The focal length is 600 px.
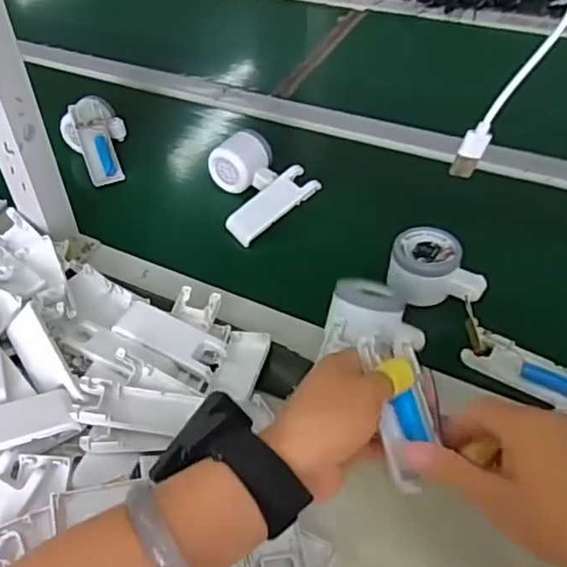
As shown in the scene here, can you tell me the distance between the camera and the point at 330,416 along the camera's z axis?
0.348 meters

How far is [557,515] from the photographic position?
325 millimetres

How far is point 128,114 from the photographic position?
2.745 feet

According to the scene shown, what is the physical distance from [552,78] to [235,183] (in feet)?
1.772

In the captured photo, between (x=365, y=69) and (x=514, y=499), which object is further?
(x=365, y=69)

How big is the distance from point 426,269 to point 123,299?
0.280m

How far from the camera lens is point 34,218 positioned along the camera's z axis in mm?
591

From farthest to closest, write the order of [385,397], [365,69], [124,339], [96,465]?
[365,69]
[124,339]
[96,465]
[385,397]

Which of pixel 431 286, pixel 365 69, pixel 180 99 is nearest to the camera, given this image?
pixel 431 286

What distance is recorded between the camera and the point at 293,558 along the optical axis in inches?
15.93

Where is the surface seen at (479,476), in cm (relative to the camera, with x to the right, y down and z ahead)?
(10.5, 10.7, 35.1)

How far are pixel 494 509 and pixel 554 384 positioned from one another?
213mm

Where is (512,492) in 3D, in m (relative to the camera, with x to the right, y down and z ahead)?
(0.118, 0.112, 0.340)

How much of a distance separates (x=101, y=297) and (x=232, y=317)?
0.425 feet

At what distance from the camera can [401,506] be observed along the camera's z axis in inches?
17.86

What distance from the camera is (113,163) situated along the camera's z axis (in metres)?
0.726

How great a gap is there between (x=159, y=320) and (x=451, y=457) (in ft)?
0.892

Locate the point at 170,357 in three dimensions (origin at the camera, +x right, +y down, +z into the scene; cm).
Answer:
(-10.0, 6.5, 51.1)

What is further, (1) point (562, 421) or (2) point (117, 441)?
(2) point (117, 441)

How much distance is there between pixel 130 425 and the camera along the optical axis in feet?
1.440

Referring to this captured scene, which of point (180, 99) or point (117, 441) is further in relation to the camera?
point (180, 99)

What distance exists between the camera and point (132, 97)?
2.816 feet

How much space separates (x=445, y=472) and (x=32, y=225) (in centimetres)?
45.4
